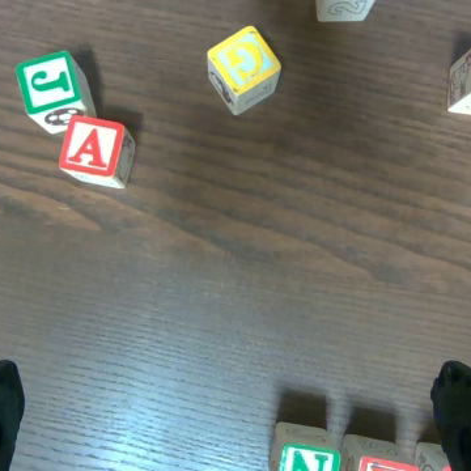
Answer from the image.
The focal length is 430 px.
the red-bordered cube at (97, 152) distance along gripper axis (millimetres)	148
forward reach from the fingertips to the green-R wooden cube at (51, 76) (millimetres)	170
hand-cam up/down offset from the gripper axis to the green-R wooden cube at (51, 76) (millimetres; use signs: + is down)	-50
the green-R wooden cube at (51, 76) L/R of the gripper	left
